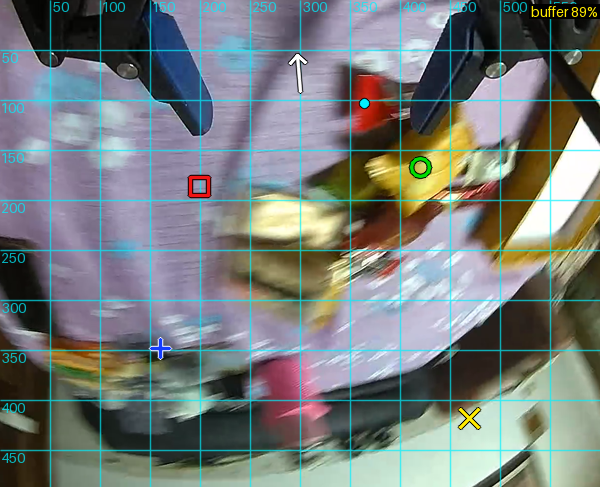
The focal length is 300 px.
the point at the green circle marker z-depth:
17 centimetres
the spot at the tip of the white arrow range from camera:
14 centimetres
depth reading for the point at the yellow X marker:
158 centimetres
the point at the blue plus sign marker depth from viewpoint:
36 centimetres
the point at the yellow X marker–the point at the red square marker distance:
224 centimetres
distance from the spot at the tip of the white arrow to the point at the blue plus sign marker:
37 centimetres
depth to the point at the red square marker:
19 centimetres
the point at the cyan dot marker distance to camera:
16 centimetres
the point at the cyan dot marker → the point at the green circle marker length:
5 centimetres
